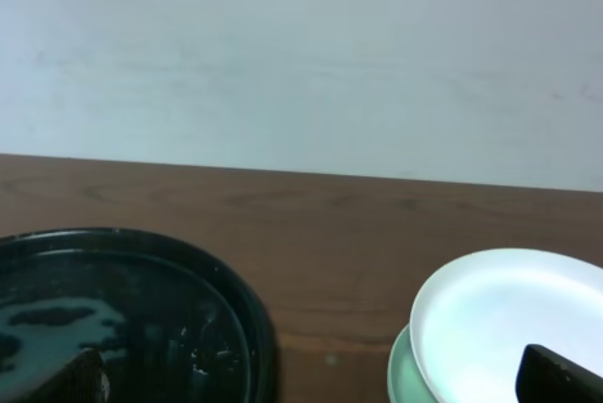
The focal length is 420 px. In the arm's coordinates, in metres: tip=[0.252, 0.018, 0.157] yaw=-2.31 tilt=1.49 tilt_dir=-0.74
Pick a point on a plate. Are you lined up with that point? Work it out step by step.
Plate: at (508, 298)
Going straight down, the gripper lands: below the image
Offset right in the image ≈ 0.160 m
Offset up in the image ≈ 0.192 m
Image right, in the arm's axes = (cos(yaw), sin(yaw)) = (cos(-2.31), sin(-2.31)) = (-0.674, -0.739)
Image up, in the arm's axes = (-sin(yaw), cos(yaw)) = (0.739, -0.674)
Move = offset right × image right + offset up × image up = 0.160 × (-0.674, -0.739) + 0.192 × (0.739, -0.674) = (0.034, -0.248) m
Goal = tip + move = (0.252, 0.018) + (0.034, -0.248) = (0.286, -0.230) m
Length of the move = √(0.034² + (-0.248)²) = 0.250 m
Lined up (within 0.02 m)? 0.250 ≥ 0.02, so no
